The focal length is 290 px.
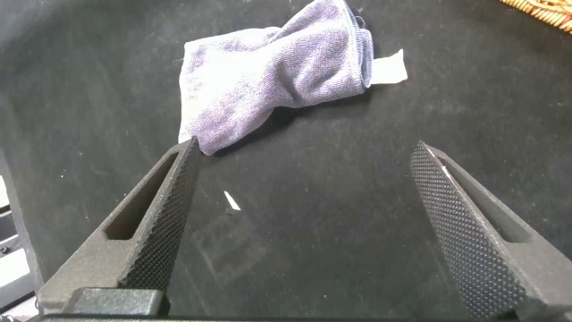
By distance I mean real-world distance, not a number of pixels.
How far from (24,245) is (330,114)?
32.5 centimetres

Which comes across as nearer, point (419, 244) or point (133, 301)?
point (133, 301)

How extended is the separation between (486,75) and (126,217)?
0.831 ft

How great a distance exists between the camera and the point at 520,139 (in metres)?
0.20

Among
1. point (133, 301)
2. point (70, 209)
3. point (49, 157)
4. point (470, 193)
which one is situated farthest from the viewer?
point (49, 157)

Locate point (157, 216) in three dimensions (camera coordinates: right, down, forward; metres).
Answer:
(-0.037, 0.015, 0.084)

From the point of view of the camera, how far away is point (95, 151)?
29.9cm

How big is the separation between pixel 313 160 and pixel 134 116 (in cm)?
19.6

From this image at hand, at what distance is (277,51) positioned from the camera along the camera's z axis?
0.753 ft

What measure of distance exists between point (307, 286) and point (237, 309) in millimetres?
55

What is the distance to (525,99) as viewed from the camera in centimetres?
20.4

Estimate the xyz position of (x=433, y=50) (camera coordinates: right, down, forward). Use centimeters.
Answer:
(12.3, -9.3, 23.6)

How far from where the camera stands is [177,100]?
0.29 m

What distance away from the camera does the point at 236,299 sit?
213mm

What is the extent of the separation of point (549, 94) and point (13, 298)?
47.6cm

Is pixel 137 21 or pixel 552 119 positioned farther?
pixel 137 21

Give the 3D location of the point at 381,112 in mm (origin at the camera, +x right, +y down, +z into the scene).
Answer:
(78, -41, 231)

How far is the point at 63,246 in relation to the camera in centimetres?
27.3

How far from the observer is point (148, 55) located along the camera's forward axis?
325 mm

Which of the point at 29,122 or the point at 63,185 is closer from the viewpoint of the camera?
the point at 63,185

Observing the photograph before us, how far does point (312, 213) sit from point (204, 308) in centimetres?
10.8

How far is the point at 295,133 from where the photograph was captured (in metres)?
0.24

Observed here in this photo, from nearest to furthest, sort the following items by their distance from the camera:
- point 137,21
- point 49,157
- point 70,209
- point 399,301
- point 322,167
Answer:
point 399,301 → point 322,167 → point 70,209 → point 49,157 → point 137,21
